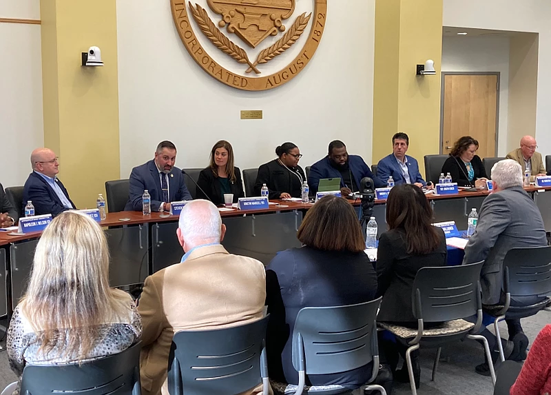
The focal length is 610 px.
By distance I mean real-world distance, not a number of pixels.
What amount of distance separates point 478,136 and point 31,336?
871 centimetres

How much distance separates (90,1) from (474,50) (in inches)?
244

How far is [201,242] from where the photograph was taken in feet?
7.50

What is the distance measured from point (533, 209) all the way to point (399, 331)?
1.18 metres

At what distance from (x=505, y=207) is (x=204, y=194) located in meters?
2.91

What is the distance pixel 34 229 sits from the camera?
4.09 metres

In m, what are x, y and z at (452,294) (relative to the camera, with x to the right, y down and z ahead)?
(0.85, 0.46, 2.92)

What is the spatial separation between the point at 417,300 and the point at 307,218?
0.74 meters

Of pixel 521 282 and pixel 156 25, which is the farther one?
pixel 156 25

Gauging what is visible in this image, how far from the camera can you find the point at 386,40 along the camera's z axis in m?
7.46

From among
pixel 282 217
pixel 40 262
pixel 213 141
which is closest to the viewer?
pixel 40 262

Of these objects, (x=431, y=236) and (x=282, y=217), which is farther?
(x=282, y=217)

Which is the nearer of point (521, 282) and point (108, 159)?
point (521, 282)

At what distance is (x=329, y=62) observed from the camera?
285 inches

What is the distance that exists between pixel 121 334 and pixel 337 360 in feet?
2.91

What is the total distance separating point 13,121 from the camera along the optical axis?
18.6 feet

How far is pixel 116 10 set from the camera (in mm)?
5742

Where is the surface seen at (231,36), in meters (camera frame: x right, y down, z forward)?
(-0.47, -1.74, 6.58)

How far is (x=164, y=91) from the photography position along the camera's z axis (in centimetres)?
623

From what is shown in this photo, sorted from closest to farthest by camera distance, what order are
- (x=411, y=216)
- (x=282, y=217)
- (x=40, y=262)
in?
1. (x=40, y=262)
2. (x=411, y=216)
3. (x=282, y=217)

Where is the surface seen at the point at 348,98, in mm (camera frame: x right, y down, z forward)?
(902, -1211, 7457)

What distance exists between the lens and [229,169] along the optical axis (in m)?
5.70

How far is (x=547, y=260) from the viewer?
3.27m
